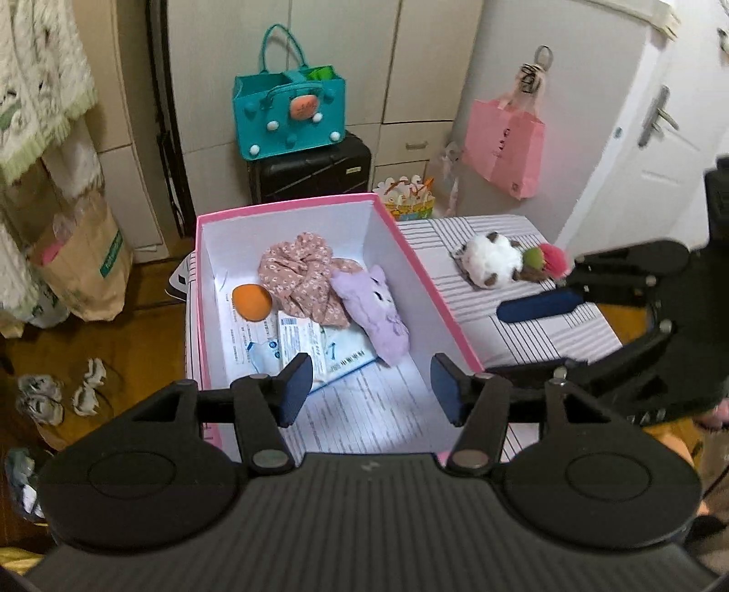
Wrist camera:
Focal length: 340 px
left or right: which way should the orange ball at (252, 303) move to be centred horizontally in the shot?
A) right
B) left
A)
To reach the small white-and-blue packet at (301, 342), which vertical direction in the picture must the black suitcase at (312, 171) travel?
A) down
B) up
A)
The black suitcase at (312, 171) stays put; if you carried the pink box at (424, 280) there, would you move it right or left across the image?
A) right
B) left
B)
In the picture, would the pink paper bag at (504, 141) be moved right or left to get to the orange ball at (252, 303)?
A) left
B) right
A)
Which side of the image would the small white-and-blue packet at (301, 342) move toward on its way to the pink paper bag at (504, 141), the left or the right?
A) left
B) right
B)
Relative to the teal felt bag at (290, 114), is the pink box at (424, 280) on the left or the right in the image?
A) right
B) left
A)
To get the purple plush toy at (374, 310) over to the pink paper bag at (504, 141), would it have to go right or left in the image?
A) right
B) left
A)
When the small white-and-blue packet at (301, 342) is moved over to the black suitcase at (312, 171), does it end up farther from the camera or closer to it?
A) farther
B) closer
A)
